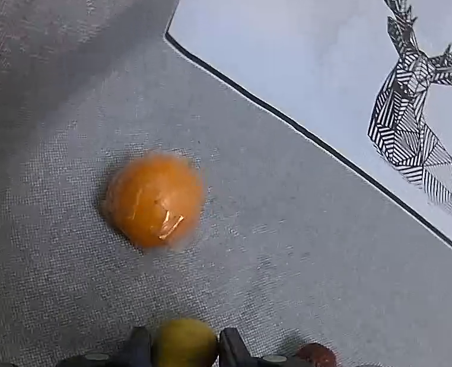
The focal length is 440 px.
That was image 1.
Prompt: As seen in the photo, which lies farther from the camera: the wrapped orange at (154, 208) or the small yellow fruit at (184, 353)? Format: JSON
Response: {"estimate": "wrapped orange"}

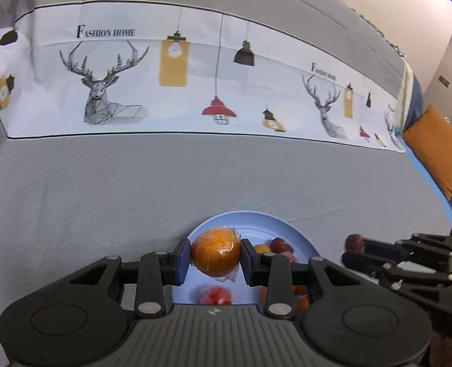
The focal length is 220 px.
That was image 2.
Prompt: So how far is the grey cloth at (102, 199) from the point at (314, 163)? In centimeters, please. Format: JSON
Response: {"estimate_cm": 41.7}

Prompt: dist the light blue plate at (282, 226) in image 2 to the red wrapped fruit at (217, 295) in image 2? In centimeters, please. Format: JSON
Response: {"estimate_cm": 13.4}

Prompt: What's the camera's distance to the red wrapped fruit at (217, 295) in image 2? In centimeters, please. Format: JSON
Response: {"estimate_cm": 19.2}

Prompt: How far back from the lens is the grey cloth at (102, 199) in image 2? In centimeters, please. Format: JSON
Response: {"estimate_cm": 24.8}

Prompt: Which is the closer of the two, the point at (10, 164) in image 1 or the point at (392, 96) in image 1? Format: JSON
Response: {"estimate": "point at (10, 164) in image 1"}

